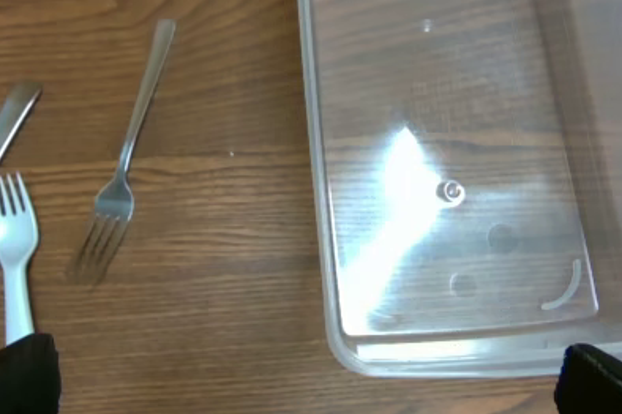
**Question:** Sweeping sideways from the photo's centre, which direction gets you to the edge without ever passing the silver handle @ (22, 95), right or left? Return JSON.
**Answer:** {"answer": "right"}

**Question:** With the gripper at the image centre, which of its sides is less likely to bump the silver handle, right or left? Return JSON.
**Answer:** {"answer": "right"}

